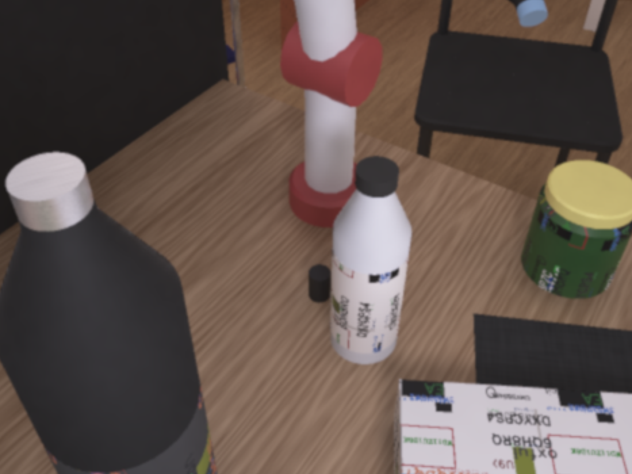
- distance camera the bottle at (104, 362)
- Approximately 298 mm
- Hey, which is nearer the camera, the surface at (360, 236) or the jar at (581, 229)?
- The surface at (360, 236)
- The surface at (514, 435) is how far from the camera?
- Approximately 479 mm
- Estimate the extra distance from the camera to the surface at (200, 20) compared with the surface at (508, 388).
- Approximately 311 mm
